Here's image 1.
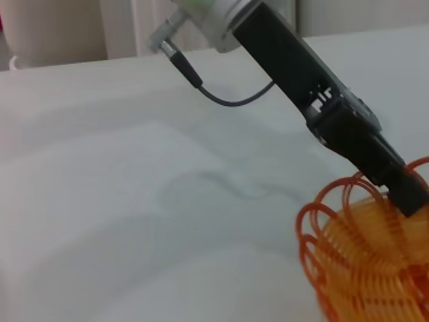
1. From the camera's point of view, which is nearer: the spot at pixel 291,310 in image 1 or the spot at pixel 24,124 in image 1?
The spot at pixel 291,310 in image 1 is nearer.
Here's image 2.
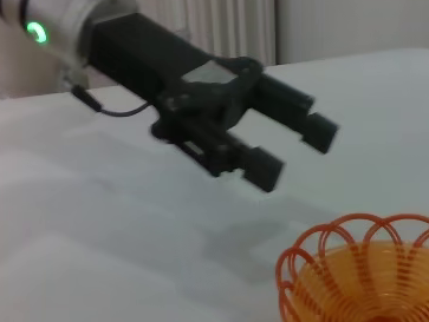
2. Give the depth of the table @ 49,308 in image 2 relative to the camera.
That's 0.430 metres.
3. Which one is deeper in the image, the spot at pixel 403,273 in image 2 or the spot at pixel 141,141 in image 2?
The spot at pixel 141,141 in image 2, I'd say.
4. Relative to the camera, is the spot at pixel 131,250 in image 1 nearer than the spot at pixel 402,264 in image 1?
no
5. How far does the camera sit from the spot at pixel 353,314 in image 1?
I'd say 0.364 metres.
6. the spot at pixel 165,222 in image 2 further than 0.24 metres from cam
yes
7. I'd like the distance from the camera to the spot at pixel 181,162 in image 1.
0.549 metres or so.
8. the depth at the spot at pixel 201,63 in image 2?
Around 0.410 metres.
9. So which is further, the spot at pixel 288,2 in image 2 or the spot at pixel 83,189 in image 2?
I'd go with the spot at pixel 288,2 in image 2.
